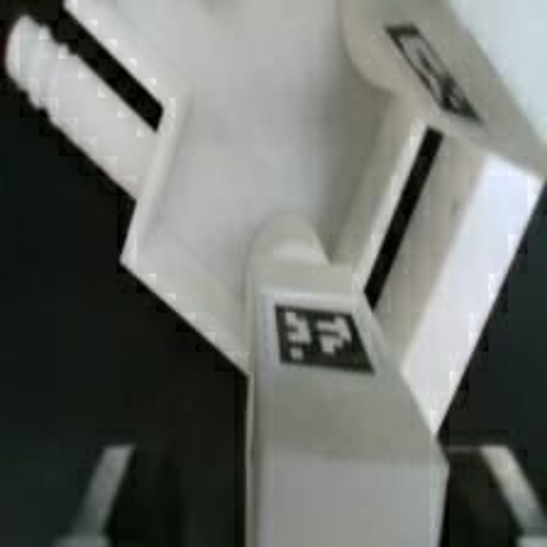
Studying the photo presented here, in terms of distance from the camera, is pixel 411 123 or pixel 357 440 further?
pixel 411 123

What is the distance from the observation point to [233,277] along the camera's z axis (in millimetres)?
154

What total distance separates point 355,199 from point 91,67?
3.95 inches

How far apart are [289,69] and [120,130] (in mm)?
60

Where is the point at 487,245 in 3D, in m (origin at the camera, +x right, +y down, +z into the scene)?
(0.071, -0.004, 0.131)

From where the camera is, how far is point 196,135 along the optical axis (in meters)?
0.143

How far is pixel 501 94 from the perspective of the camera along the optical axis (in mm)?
63

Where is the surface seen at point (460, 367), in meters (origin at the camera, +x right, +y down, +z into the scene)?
(0.065, 0.020, 0.137)

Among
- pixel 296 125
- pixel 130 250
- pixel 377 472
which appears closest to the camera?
pixel 377 472

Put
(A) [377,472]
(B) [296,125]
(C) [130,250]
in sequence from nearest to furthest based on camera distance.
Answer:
(A) [377,472]
(C) [130,250]
(B) [296,125]

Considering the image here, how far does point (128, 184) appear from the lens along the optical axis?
0.130 meters

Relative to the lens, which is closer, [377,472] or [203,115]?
[377,472]

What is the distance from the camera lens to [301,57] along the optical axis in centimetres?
14.1

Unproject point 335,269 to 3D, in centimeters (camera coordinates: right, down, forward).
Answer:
(1.8, 0.0, 11.8)

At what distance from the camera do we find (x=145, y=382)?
0.160 metres

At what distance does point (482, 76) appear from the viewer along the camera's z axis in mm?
65

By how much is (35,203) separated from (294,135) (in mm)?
97

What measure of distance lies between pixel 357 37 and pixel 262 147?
0.041m

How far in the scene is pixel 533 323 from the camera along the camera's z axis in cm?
17.1

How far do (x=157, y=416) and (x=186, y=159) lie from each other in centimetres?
6.3

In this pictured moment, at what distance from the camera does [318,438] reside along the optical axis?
6.5cm

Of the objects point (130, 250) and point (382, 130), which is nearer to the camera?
point (130, 250)

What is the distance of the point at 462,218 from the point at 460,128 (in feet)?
0.130
